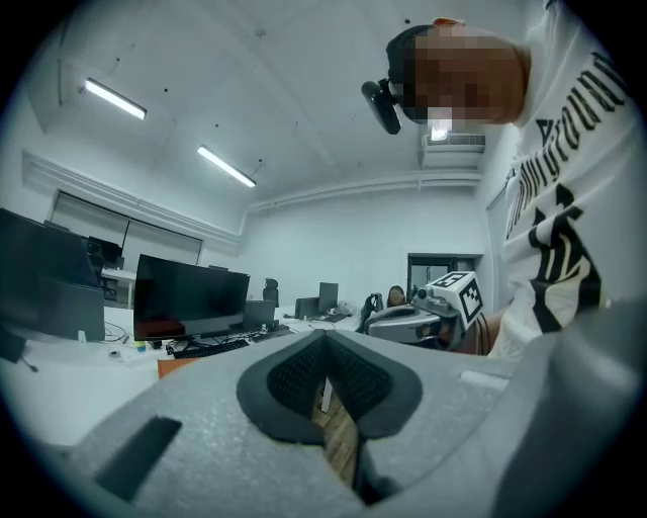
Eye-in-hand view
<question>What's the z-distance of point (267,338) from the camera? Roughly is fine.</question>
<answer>3 feet</answer>
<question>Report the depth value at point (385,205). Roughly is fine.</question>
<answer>9 feet</answer>
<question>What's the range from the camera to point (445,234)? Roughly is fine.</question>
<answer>7 feet</answer>
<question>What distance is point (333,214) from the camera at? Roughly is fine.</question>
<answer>10 feet</answer>
